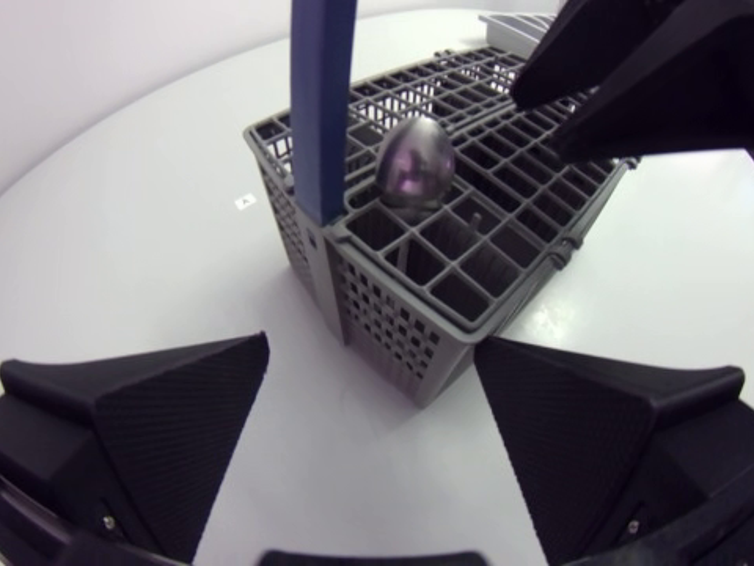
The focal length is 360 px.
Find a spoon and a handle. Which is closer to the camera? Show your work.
Spoon: pixel (413, 158), depth ≈ 11.5 cm
Handle: pixel (324, 95), depth ≈ 8.9 cm
Depths: 8.9 < 11.5
Closer: handle
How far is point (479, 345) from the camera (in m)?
0.11
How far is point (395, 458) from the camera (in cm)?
18.2
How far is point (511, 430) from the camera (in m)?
0.08
